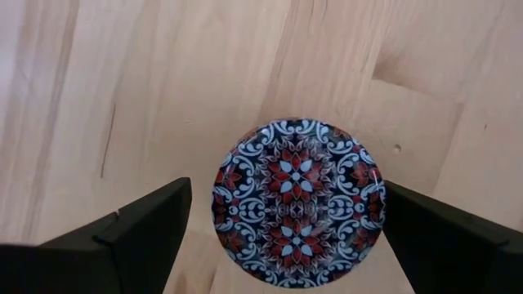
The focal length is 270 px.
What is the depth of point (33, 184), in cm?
13.0
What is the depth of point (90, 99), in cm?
12.5
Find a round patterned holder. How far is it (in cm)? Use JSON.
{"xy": [298, 191], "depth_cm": 8.9}
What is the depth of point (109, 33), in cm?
12.2
